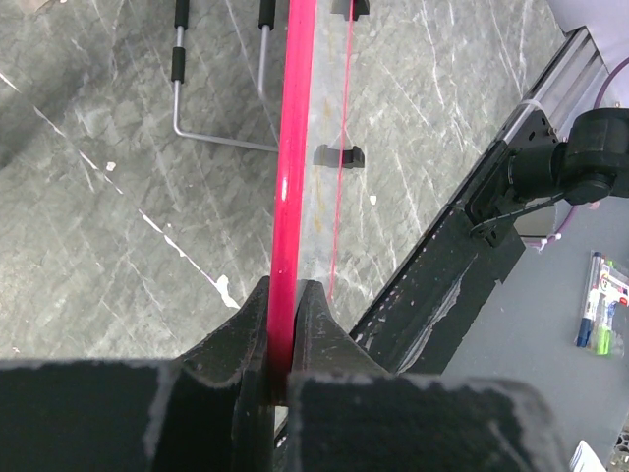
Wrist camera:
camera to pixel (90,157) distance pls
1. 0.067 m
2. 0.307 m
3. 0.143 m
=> 2. 0.307 m
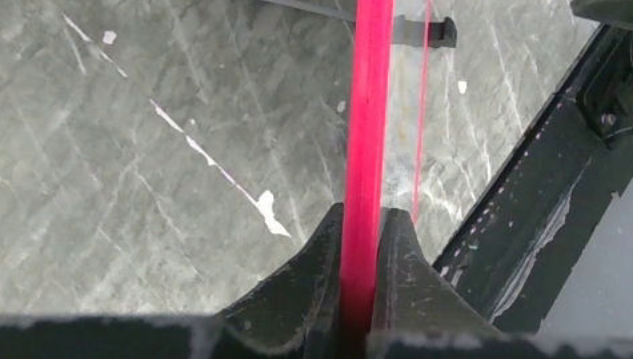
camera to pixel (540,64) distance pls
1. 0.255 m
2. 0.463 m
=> 2. 0.463 m
